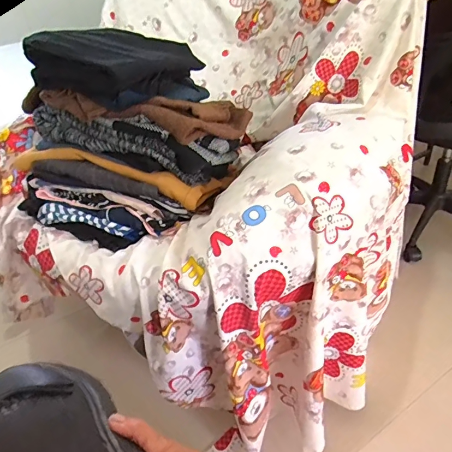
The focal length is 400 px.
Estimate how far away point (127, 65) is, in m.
0.696
